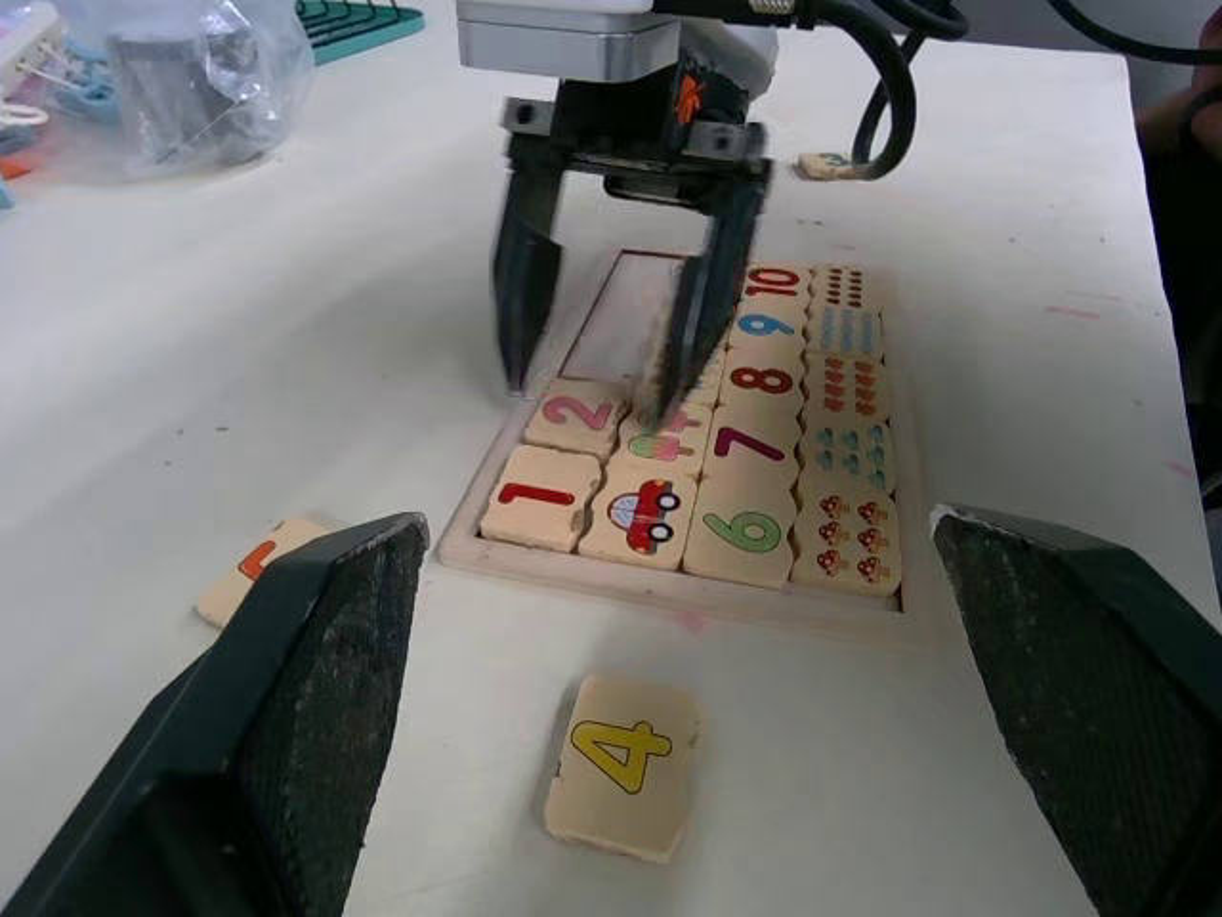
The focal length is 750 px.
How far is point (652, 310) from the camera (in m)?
0.296
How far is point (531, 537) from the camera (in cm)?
20.0
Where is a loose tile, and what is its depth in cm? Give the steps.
Location: (625, 759)
Edges: (606, 851), (648, 684)
Apparent size = sqrt((648 - 606)^2 + (851 - 684)^2) = 172 px
Real size: about 3.6 cm
Distance from the camera = focal length * real size / apparent size = 750 * 3.6 / 172 = 15.7 cm
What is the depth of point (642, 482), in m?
0.217
